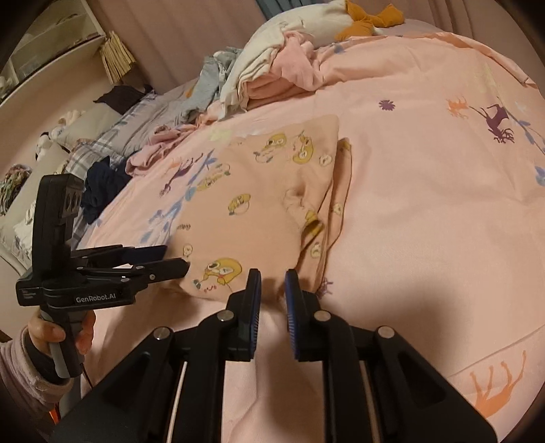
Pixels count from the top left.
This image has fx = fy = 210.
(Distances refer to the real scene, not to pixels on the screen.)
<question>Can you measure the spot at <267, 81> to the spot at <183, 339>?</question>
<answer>482 millimeters</answer>
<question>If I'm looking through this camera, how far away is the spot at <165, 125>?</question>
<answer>613 millimeters</answer>
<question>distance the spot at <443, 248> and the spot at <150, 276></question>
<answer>231 millimeters</answer>
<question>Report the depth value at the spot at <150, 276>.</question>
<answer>149 millimeters</answer>
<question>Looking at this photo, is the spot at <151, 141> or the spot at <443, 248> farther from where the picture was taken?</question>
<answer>the spot at <151, 141></answer>
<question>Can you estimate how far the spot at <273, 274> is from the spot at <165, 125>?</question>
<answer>720 millimeters</answer>
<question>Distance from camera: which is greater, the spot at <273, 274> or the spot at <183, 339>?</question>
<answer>the spot at <273, 274></answer>
